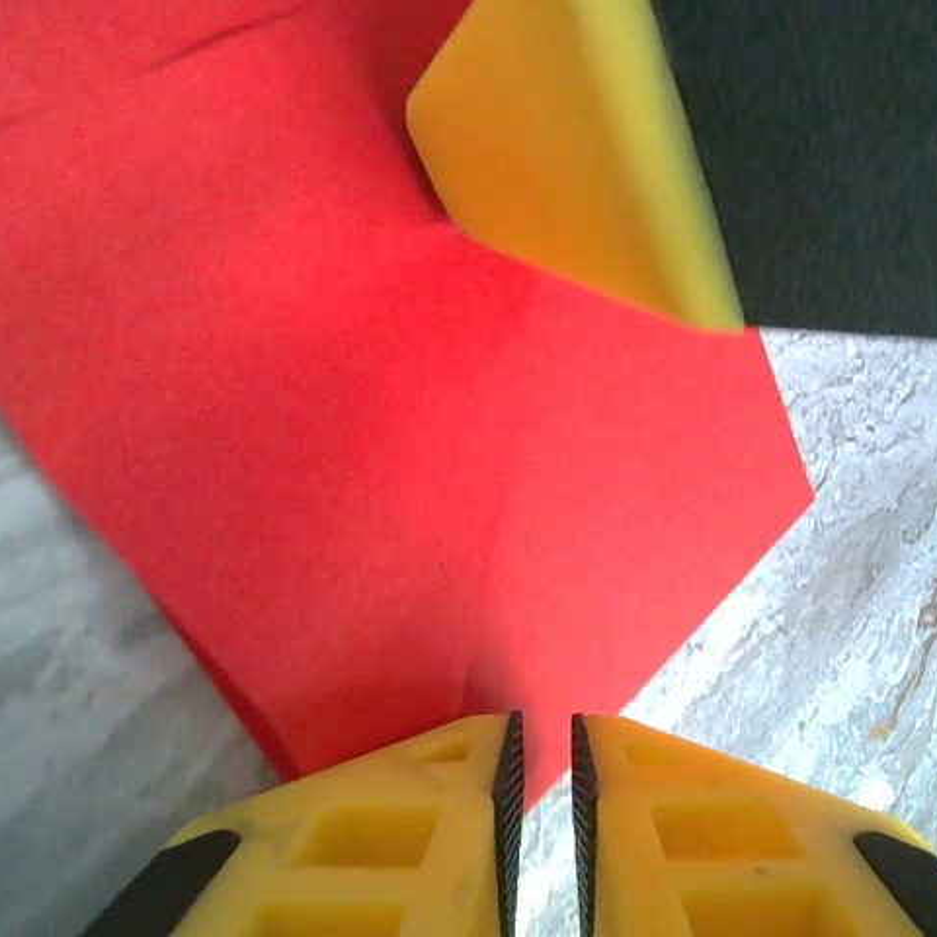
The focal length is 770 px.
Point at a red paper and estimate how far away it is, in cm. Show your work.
Position in the image: (418, 483)
Edge pixels: (140, 76), (630, 694)
Size in pixels = √((630 - 140)² + (694 - 76)²) = 789 px
Real size ≈ 9.3 cm
Depth = focal length · real size / size in pixels = 770 · 9.3 / 789 = 9.1 cm
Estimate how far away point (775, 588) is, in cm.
13.0
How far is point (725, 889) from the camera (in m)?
0.056
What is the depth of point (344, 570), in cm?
8.3
